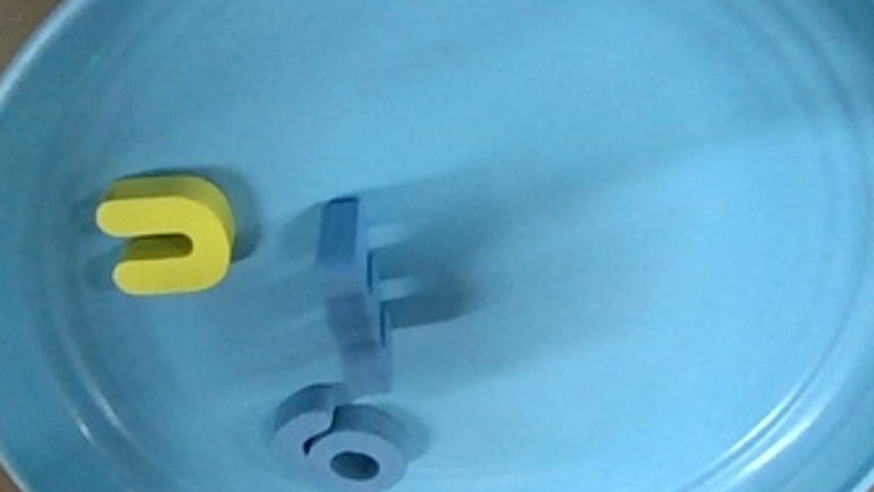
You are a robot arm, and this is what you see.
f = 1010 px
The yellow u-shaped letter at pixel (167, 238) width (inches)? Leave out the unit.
1.0
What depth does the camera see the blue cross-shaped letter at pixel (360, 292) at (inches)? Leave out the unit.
7.8
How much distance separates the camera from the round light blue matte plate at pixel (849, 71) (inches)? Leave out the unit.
7.1
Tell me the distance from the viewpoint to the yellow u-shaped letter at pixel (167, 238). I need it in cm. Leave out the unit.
19.9
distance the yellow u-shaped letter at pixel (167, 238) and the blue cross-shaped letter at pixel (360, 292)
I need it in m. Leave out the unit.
0.040
